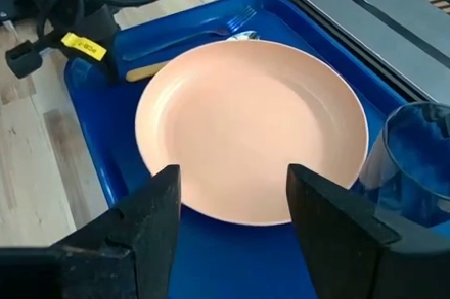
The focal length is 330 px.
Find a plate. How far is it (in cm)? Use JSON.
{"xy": [249, 110], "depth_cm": 40.3}
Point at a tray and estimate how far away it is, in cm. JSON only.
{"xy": [239, 264], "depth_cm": 30.3}
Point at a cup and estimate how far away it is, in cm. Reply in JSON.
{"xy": [438, 170], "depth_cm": 27.6}
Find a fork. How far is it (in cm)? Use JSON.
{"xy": [228, 29], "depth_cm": 51.2}
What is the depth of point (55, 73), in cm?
45.6
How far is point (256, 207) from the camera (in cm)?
32.3
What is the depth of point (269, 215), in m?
0.313
